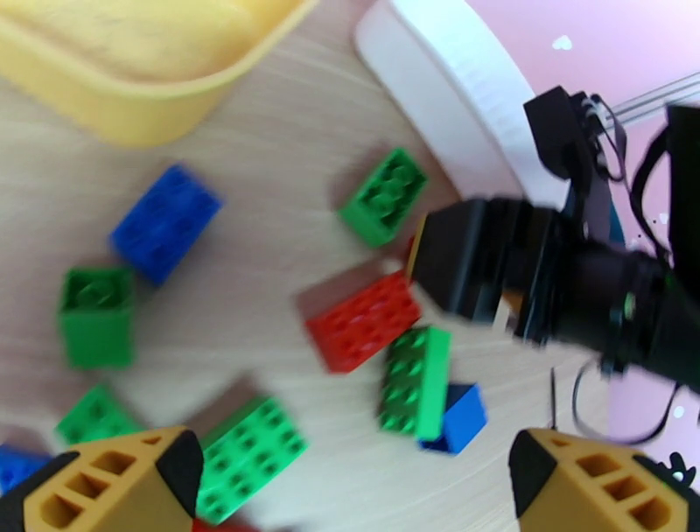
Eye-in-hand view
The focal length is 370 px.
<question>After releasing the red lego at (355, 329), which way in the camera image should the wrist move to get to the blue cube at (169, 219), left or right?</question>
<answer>Left.</answer>
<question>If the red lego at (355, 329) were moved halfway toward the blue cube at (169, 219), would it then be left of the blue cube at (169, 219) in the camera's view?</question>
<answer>No.</answer>
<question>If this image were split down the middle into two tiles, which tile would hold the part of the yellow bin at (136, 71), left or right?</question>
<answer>Left.</answer>
